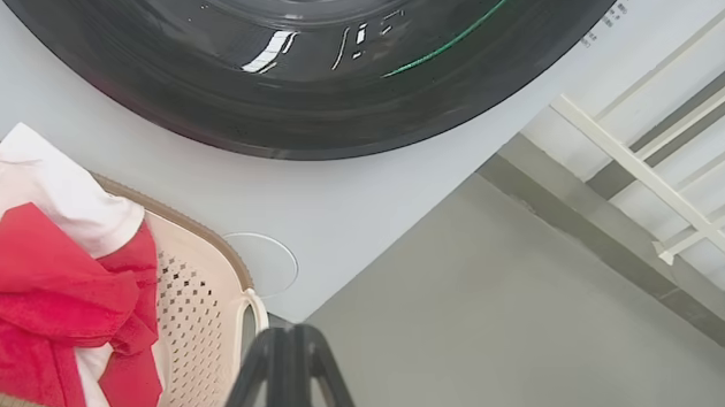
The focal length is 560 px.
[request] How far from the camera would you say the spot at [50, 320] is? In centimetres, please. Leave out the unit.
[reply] 41.6
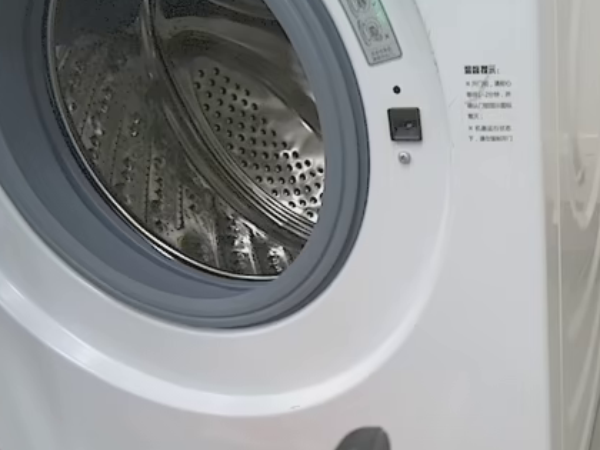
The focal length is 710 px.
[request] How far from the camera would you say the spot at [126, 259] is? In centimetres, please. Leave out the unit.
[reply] 72.1
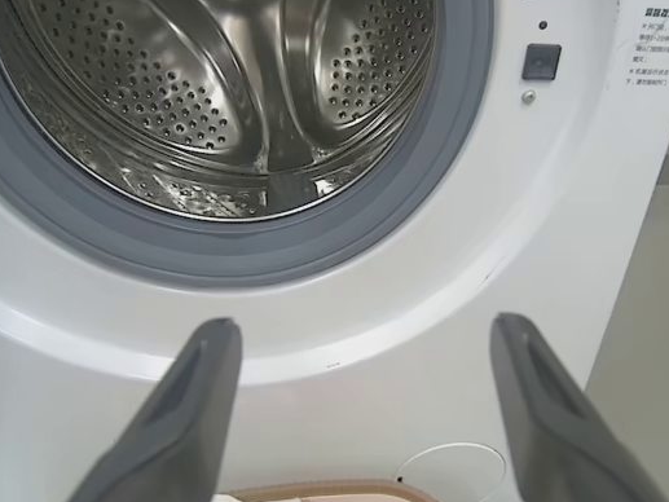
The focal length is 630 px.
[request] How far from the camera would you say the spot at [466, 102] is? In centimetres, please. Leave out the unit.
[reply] 41.6
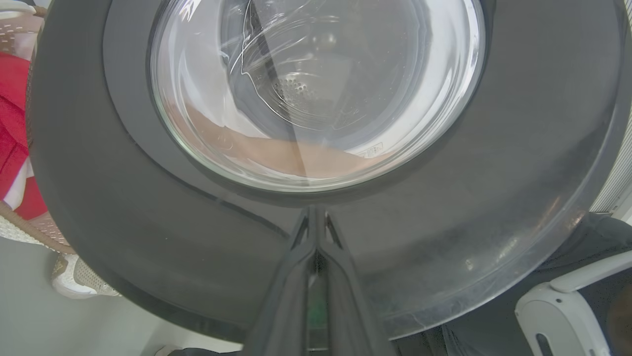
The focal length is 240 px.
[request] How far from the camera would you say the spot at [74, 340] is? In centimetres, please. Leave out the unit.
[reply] 44.3
